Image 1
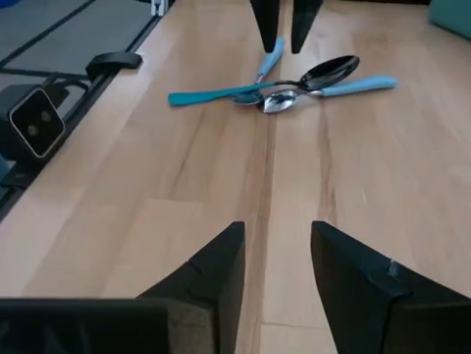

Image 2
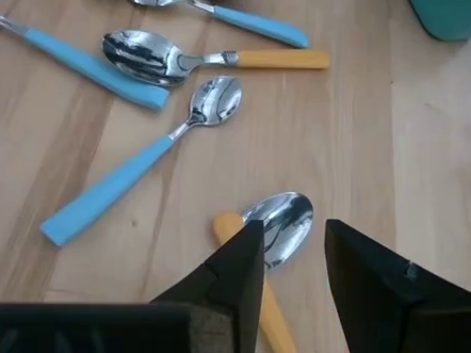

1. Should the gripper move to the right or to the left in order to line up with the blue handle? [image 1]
right
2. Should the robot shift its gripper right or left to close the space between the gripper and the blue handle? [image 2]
left
